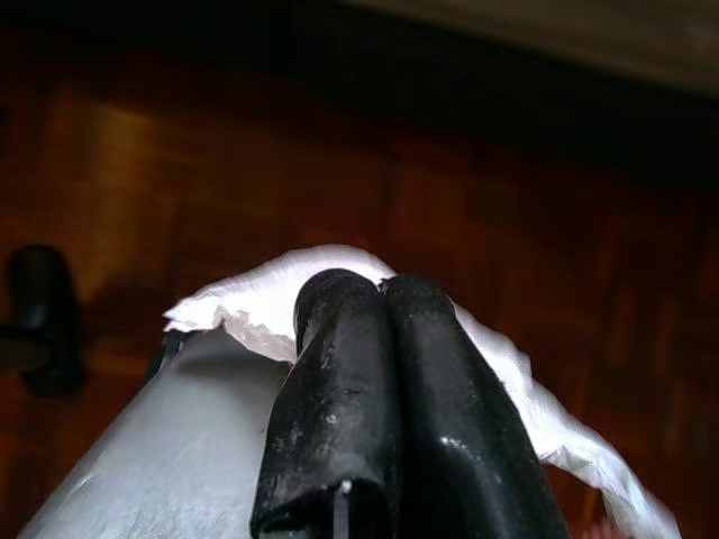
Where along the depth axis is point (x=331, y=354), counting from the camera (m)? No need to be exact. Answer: Depth: 0.06 m.
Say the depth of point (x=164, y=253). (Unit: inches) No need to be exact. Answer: 26 in from the camera.
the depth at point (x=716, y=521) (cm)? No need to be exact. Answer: Approximately 89 cm.
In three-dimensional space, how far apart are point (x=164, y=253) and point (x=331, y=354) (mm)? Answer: My estimate is 669 mm.
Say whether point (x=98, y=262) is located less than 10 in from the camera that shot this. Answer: No
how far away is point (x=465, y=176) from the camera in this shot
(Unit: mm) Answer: Somewhere near 795 mm.
